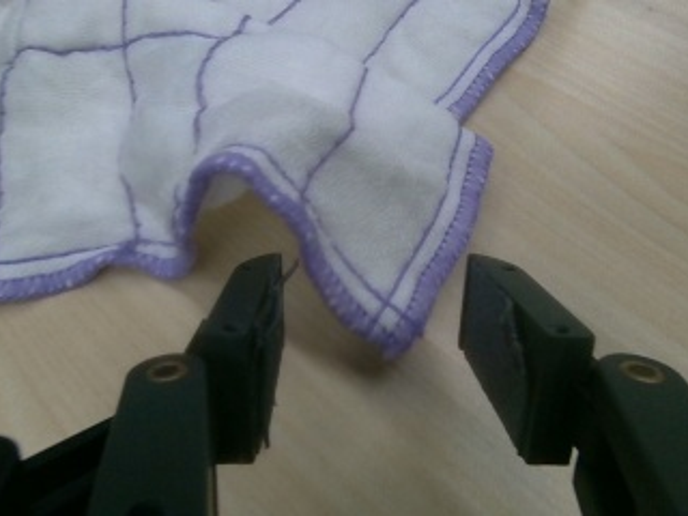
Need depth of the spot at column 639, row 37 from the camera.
Depth: 17.5 centimetres.
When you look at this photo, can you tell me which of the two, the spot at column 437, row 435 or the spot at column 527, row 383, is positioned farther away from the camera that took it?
My answer is the spot at column 437, row 435.
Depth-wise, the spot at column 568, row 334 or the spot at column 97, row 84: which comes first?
I'd say the spot at column 568, row 334.
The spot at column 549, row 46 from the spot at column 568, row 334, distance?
About 14.4 centimetres.
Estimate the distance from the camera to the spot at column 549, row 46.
17.5 centimetres from the camera.
